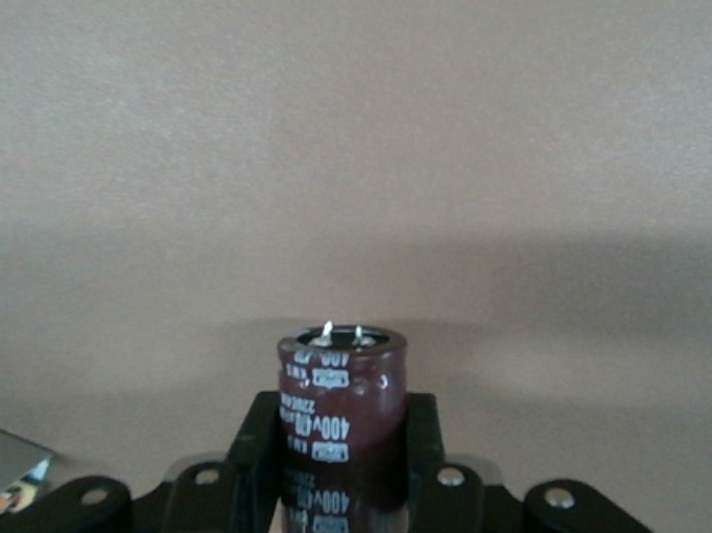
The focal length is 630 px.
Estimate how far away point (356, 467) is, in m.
0.13
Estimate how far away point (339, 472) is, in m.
0.13
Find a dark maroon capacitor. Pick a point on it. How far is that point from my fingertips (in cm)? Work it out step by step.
Where the fingertips would meet: at (343, 450), depth ≈ 16.4 cm
Dark maroon capacitor: at (343, 387), depth ≈ 12.9 cm
Ahead = object depth − fingertip depth = 12.9 − 16.4 = -3.5 cm
Right of the fingertips ≈ 0.2 cm
Down from the fingertips ≈ -2.7 cm
Distance = √(ahead² + right² + down²) = √((-3.5)² + 0.2² + (-2.7)²) = 4.4 cm
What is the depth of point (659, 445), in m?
0.19
